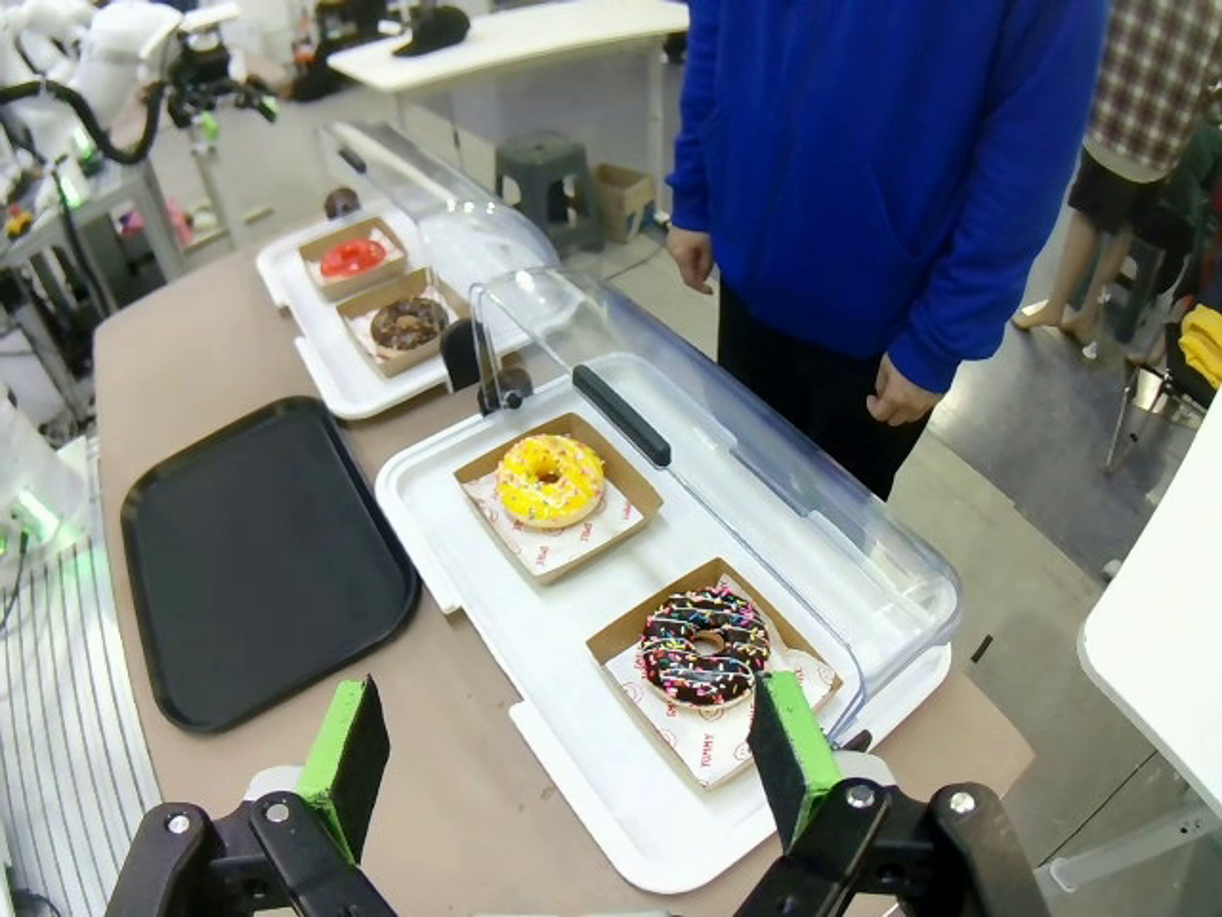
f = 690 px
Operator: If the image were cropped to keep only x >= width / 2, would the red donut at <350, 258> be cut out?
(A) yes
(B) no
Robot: (A) yes
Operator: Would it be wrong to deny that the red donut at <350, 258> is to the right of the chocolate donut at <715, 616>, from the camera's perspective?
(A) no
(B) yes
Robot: (A) no
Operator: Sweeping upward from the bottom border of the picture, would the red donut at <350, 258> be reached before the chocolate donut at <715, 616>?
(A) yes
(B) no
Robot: (B) no
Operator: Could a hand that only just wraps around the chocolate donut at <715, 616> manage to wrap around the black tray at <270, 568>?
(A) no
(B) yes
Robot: (A) no
